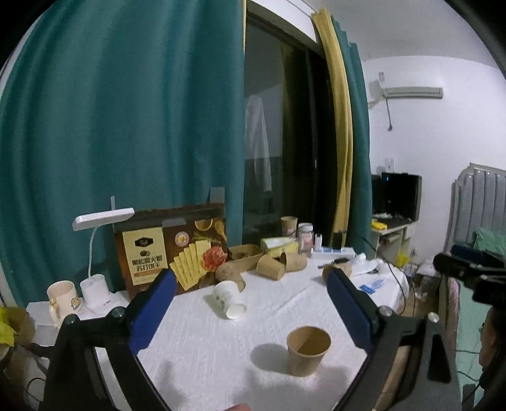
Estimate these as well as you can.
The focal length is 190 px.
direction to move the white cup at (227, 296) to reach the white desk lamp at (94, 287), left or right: left
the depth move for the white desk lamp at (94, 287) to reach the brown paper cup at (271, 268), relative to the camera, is farther
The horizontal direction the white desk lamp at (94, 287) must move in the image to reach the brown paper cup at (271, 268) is right.
